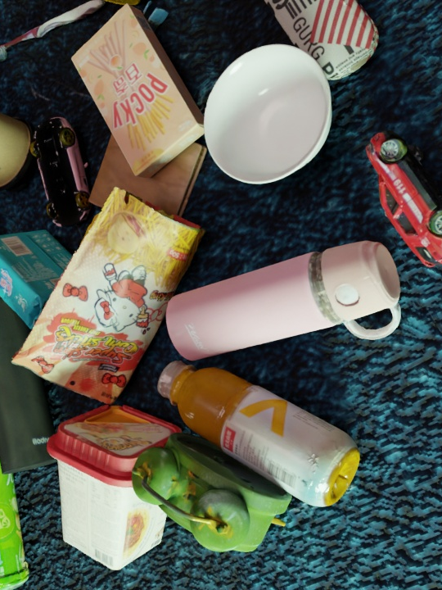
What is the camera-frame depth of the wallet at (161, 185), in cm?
78.1
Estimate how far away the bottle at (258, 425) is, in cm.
66.9
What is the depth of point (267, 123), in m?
0.631
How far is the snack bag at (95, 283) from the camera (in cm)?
74.5
